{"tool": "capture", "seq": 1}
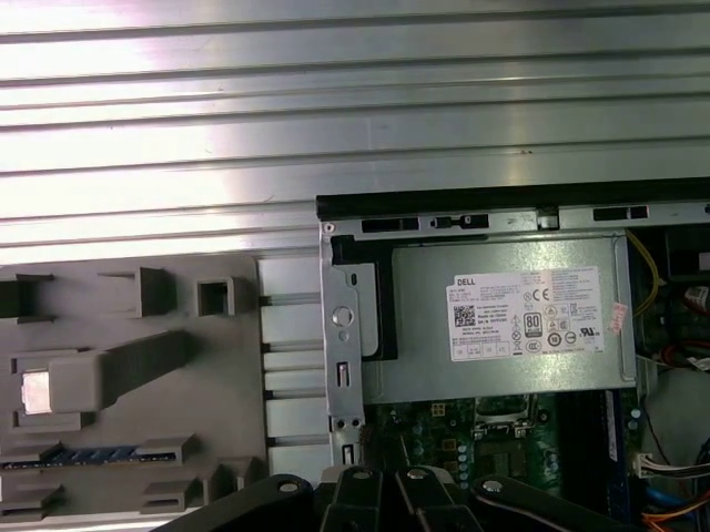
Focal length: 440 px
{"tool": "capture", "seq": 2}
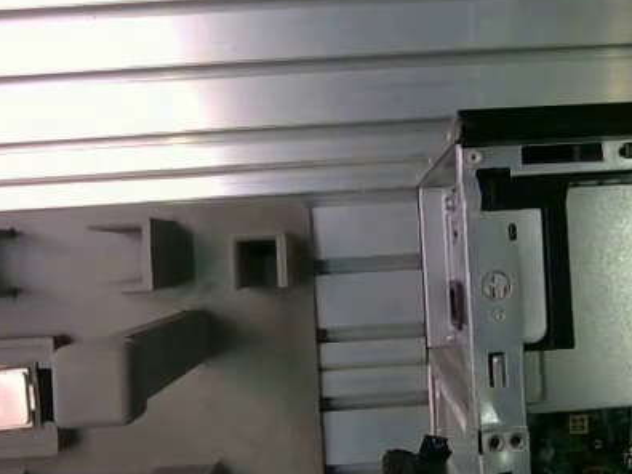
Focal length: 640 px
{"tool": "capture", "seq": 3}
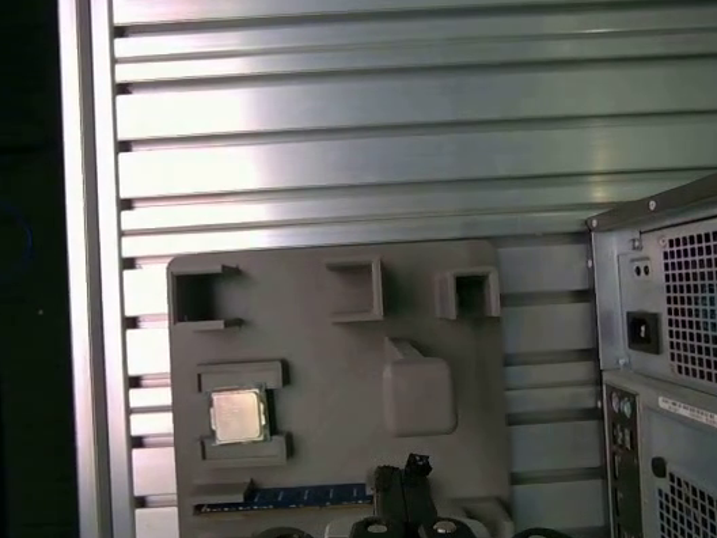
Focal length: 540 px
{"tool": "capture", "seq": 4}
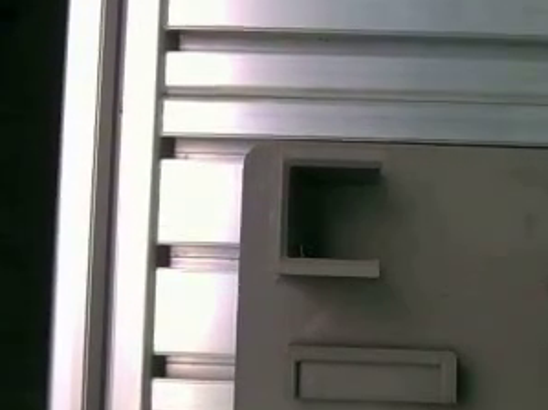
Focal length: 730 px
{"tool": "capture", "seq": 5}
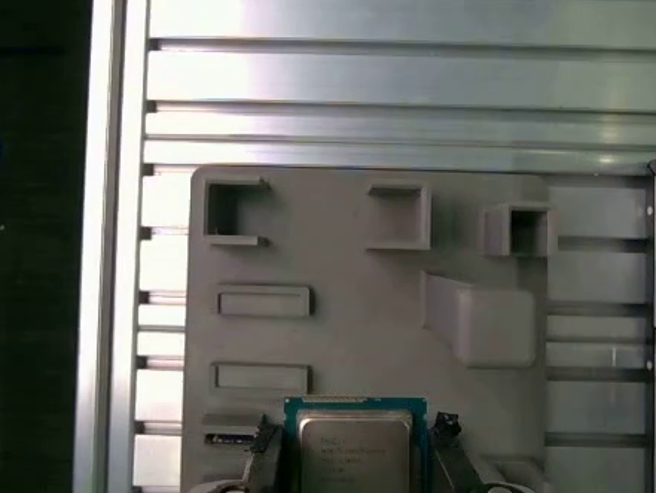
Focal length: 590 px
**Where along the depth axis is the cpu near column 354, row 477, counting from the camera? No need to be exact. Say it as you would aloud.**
one hundred fifty-three millimetres

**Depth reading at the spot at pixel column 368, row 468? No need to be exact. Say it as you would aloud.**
one hundred fifty-three millimetres

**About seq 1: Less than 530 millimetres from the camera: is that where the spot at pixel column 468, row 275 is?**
yes

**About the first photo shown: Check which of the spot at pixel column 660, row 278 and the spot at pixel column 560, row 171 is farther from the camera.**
the spot at pixel column 560, row 171

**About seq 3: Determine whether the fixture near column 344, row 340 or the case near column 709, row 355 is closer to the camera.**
the case

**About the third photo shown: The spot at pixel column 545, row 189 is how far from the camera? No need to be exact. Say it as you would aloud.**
three hundred sixty-six millimetres

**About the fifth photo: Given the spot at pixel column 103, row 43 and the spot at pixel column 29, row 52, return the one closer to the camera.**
the spot at pixel column 103, row 43

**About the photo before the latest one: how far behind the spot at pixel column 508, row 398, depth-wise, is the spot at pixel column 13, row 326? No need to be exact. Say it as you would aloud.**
eight hundred ninety-nine millimetres

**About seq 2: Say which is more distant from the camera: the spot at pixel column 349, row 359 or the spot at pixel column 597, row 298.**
the spot at pixel column 349, row 359

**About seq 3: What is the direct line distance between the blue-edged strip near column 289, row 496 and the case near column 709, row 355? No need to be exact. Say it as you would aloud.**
two hundred fifty-two millimetres

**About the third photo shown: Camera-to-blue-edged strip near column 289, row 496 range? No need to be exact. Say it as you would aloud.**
three hundred thirty-seven millimetres

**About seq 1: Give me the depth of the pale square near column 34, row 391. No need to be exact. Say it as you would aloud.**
three hundred fifty millimetres

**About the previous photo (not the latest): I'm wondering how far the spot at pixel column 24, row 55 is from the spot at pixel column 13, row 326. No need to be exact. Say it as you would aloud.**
four hundred twenty-six millimetres

